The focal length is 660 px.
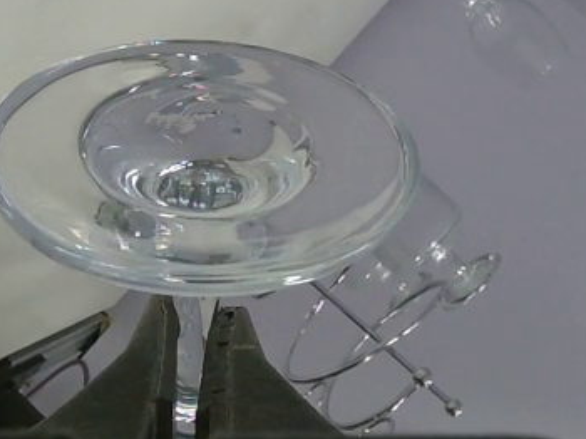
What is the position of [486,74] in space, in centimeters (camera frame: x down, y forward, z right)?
(-19.6, 91.1, 26.0)

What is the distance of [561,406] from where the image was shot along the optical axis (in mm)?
918

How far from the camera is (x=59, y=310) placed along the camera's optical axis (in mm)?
636

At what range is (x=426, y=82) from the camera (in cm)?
91.6

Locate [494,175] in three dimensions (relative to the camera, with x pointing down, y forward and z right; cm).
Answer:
(-6.0, 91.5, 27.2)

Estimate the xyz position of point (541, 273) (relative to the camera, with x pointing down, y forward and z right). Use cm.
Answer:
(7.4, 91.5, 33.5)

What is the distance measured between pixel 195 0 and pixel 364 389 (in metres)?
0.70

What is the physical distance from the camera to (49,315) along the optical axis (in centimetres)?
61.3

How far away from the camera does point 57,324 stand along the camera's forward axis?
2.230 ft

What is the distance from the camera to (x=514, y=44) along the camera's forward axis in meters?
0.91

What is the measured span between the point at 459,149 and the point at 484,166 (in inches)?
1.60

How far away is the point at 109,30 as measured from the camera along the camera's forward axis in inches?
11.29

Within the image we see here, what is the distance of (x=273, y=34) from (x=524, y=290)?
0.57 metres

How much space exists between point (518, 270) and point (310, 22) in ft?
1.62

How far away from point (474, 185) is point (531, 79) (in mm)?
159

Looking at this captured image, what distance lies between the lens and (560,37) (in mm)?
903

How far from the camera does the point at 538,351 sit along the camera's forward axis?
0.92m

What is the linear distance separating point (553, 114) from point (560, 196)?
4.35 inches
